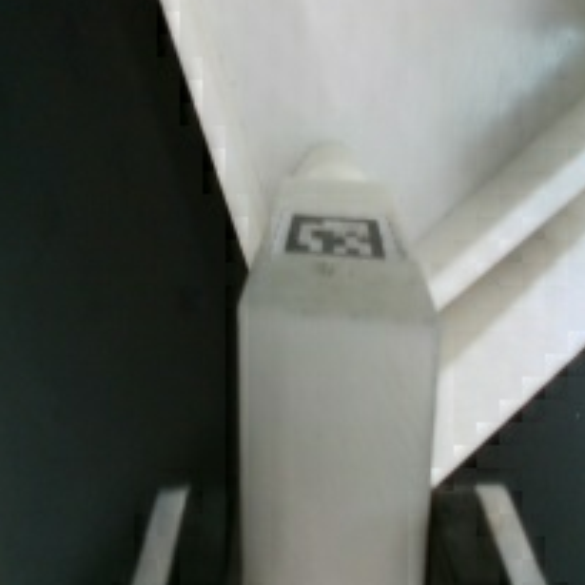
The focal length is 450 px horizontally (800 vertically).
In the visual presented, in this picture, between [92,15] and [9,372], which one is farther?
[9,372]

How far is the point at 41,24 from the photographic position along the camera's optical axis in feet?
0.521

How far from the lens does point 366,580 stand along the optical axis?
0.075 metres

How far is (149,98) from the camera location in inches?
6.39

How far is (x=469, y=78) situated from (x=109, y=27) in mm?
126

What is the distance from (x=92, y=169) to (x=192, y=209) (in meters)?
0.037

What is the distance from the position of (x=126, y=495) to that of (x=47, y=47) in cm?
10.2

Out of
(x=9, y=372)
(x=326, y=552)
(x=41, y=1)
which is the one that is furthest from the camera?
(x=9, y=372)

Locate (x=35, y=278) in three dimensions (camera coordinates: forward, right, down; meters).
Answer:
(0.175, -0.099, -0.003)

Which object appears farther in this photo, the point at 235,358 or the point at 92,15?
the point at 235,358

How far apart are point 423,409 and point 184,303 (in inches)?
4.85

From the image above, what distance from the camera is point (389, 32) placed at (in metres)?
0.155

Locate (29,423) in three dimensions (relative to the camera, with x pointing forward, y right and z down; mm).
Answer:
(186, -107, 30)

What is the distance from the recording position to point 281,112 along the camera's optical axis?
0.524 ft

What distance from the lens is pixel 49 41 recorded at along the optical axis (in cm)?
16.0

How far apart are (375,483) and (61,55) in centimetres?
14.5

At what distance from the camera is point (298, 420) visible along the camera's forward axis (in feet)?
0.231

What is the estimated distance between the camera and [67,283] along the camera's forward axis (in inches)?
6.89

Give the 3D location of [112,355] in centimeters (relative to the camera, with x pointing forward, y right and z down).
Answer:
(18.0, -7.1, 1.4)

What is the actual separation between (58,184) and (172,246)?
4.3 cm

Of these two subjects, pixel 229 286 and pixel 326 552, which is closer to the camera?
pixel 326 552

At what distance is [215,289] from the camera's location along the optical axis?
0.174m

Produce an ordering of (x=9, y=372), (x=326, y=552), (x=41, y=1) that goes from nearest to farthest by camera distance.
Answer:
(x=326, y=552)
(x=41, y=1)
(x=9, y=372)
